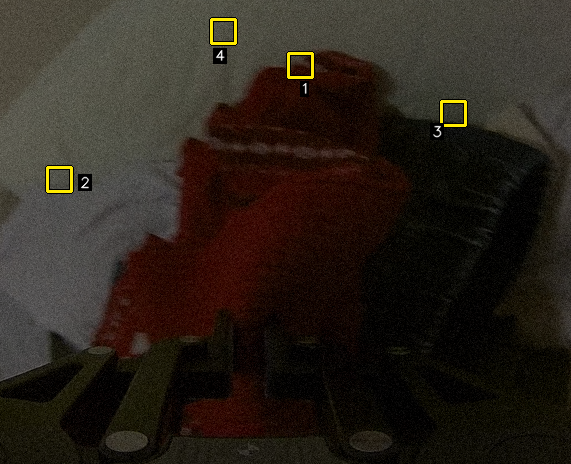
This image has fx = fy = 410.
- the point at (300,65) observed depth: 31.8 cm
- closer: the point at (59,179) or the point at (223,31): The point at (223,31)
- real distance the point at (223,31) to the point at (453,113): 21.7 cm
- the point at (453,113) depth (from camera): 30.8 cm
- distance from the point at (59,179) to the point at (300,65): 64.5 cm
